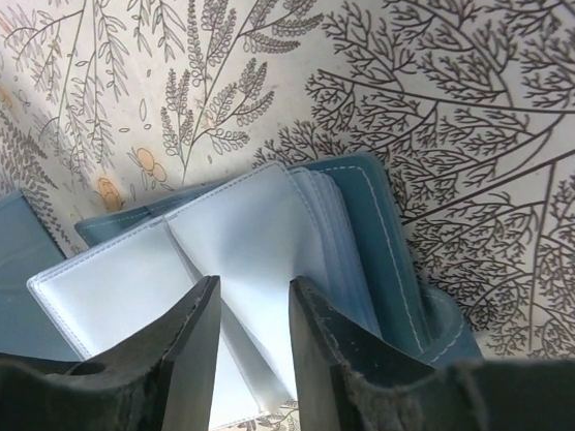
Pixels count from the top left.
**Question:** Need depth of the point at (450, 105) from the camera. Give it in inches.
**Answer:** about 4 inches

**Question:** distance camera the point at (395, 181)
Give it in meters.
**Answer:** about 0.12 meters

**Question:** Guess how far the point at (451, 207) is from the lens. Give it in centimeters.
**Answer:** about 11 centimeters

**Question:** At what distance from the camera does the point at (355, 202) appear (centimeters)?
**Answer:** about 12 centimeters

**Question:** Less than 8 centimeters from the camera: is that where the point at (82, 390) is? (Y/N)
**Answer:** Y

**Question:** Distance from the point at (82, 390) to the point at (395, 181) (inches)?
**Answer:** about 4 inches

